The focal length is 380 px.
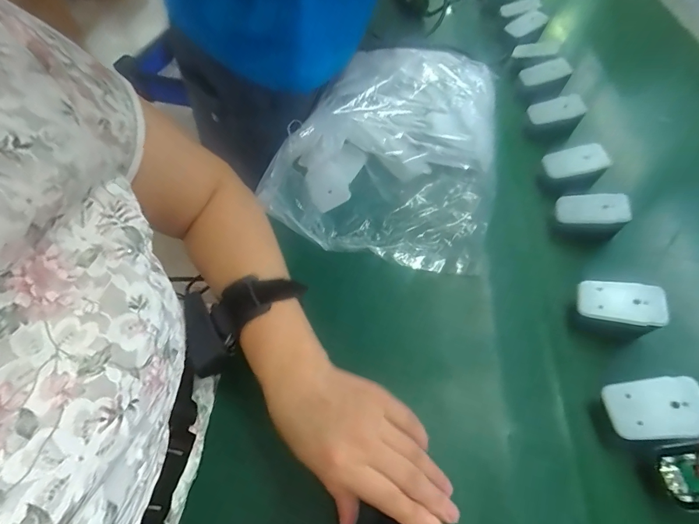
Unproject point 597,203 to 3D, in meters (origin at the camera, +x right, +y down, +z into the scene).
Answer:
(0.266, -0.063, 0.408)

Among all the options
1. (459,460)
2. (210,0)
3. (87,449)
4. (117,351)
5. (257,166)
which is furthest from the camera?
(257,166)

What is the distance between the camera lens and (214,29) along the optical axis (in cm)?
42.1

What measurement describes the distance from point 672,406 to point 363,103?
41.3 cm

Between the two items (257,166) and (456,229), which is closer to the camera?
(456,229)

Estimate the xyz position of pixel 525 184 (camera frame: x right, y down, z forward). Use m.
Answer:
(0.216, -0.095, 0.466)

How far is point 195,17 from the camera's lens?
0.420 metres

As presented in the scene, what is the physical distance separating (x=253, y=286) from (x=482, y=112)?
352mm

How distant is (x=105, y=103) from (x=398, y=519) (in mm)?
314

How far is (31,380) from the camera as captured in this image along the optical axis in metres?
0.162

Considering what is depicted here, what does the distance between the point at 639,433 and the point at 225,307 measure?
337mm

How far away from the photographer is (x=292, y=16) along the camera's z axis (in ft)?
1.279

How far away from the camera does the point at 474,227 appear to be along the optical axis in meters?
0.423

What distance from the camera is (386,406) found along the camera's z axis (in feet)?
0.890

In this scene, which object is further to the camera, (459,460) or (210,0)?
(210,0)

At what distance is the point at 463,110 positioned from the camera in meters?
0.466

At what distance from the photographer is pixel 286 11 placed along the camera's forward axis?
0.387 meters

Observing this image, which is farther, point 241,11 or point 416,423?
point 241,11

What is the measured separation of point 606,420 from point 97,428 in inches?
14.40

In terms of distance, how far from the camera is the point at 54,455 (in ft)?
0.496

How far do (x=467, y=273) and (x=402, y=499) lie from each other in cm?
22.6

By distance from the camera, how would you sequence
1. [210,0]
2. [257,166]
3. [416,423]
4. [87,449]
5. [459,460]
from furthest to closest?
[257,166]
[210,0]
[459,460]
[416,423]
[87,449]

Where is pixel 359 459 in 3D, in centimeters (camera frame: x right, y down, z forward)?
(0.7, 12.6, 24.3)
